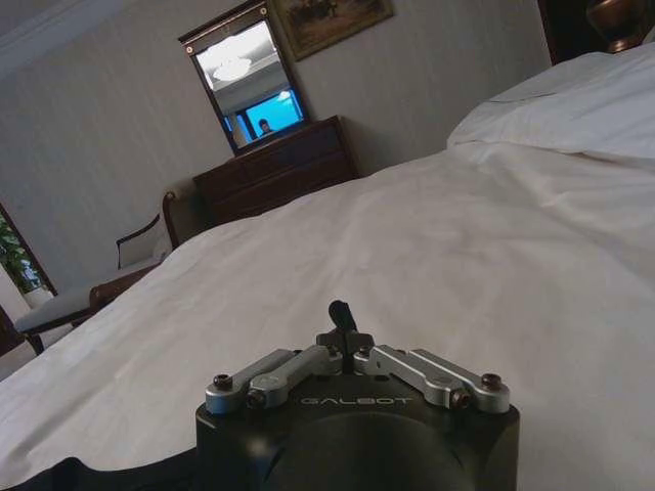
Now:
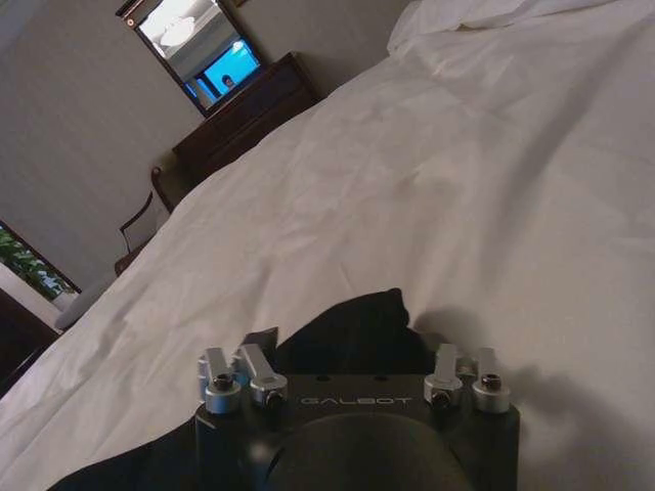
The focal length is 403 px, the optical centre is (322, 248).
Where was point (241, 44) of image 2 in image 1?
[288, 94]
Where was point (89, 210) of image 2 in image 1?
[92, 214]
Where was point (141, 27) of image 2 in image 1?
[198, 56]
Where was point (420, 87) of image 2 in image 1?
[541, 227]
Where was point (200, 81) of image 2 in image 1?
[239, 118]
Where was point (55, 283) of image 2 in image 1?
[35, 277]
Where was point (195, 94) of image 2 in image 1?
[231, 129]
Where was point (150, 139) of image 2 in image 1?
[175, 162]
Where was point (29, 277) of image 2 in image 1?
[10, 264]
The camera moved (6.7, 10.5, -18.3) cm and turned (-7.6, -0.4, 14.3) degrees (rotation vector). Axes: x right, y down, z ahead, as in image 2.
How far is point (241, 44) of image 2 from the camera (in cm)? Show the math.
Match in image 1: (288, 94)
Lens distortion: small
Corrected for the turn = (288, 94) rotated by (7.6, 0.4, -14.3) degrees = (243, 44)
Disparity in x = 243 − 241 = 2 px, too small to triangulate
Estimated depth ≈ 316.2 cm
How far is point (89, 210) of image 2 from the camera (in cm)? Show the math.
Match in image 1: (92, 214)
Lens distortion: small
Corrected for the turn = (92, 214) rotated by (7.6, 0.4, -14.3) degrees = (85, 219)
Disparity in y = 219 − 210 = 9 px, too small to triangulate
Estimated depth ≈ 385.7 cm
